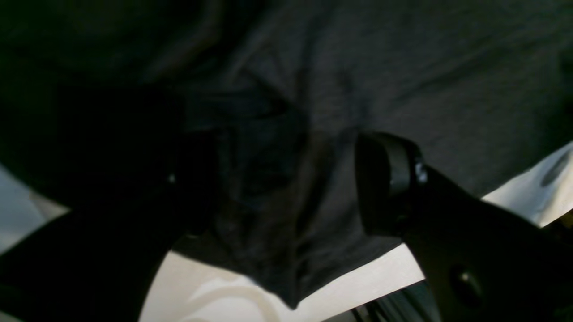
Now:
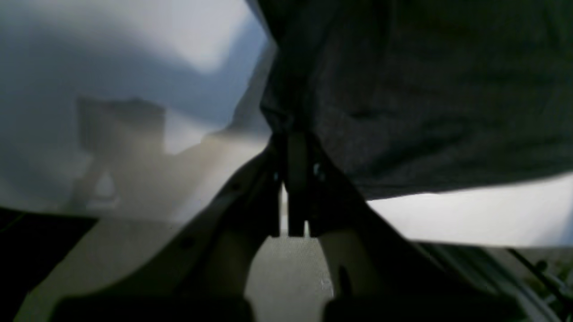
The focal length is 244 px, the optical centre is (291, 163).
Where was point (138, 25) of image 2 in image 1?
out of view
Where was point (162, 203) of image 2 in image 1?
out of view
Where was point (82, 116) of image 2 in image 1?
out of view
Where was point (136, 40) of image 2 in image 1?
out of view
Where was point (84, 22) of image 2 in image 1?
out of view
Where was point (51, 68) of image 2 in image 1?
out of view
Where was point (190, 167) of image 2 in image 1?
out of view
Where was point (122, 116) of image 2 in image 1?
out of view
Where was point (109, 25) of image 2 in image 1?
out of view
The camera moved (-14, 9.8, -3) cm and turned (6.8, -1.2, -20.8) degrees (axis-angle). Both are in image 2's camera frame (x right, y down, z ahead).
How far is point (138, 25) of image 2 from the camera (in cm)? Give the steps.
Same point in image 1: out of view, so can't triangulate
Depth by eye ≈ 14.8 cm
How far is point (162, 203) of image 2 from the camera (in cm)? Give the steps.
Same point in image 1: out of view, so can't triangulate
Depth by eye ≈ 19.1 cm
